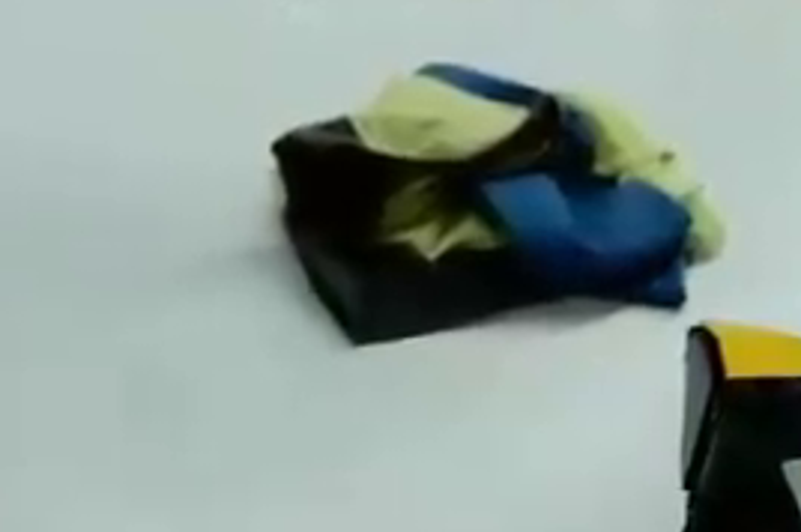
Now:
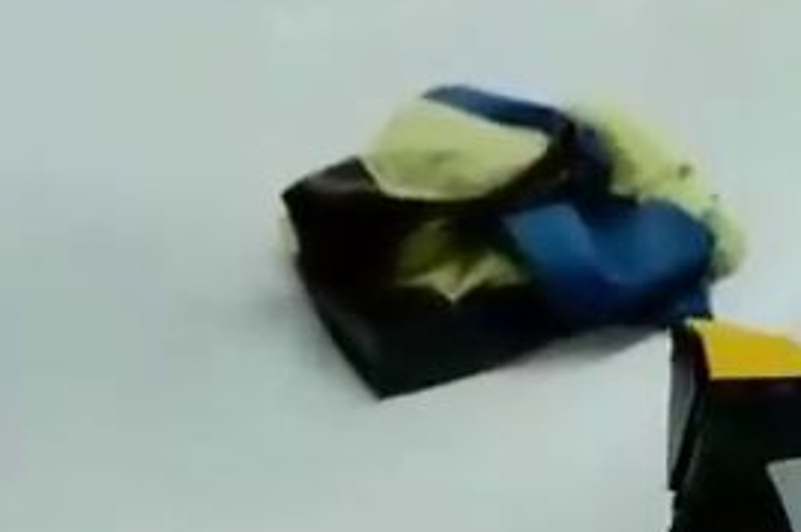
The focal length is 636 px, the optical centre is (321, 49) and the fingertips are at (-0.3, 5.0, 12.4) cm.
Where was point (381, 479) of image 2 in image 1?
[359, 434]
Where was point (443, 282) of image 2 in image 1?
[423, 241]
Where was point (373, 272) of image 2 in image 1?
[357, 228]
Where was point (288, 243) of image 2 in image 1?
[276, 195]
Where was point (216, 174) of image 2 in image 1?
[210, 143]
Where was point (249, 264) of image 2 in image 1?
[237, 219]
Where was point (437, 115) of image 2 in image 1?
[428, 88]
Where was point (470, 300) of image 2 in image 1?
[448, 260]
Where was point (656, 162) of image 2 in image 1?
[638, 146]
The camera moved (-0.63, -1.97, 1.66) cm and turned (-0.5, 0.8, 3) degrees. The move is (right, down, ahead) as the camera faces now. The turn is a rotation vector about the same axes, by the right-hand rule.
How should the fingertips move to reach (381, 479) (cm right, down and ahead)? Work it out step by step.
Same point in image 1: (359, 434)
Lens distortion: too large to triangulate
Depth by eye: about 18.8 cm
Right of the camera: about 2.1 cm
Down from the camera: about 15.3 cm
From the fingertips = (right, down, depth) - fingertips = (2.1, 15.3, 18.8) - (-0.3, 5.0, 12.4) = (2.4, 10.3, 6.4) cm
Between the fingers? no
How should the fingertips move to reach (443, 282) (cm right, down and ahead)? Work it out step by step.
Same point in image 1: (423, 241)
Lens distortion: too large to triangulate
Depth by eye: about 26.7 cm
Right of the camera: about 5.5 cm
Down from the camera: about 10.4 cm
From the fingertips = (right, down, depth) - fingertips = (5.5, 10.4, 26.7) - (-0.3, 5.0, 12.4) = (5.8, 5.4, 14.3) cm
Between the fingers? no
